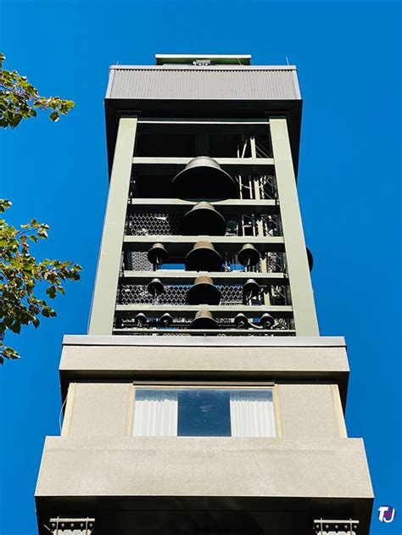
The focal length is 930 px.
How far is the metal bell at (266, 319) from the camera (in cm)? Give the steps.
Edges: (266, 312), (266, 329)
Actual size ≈ 27.4 cm
Apparent size = 329 - 312 = 17 px
Depth = focal length × actual size / apparent size = 930 × 27.4 / 17 = 1498.9 cm
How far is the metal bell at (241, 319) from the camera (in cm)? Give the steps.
Edges: (241, 312), (241, 328)
Actual size ≈ 25.7 cm
Apparent size = 328 - 312 = 16 px
Depth = focal length × actual size / apparent size = 930 × 25.7 / 16 = 1493.8 cm
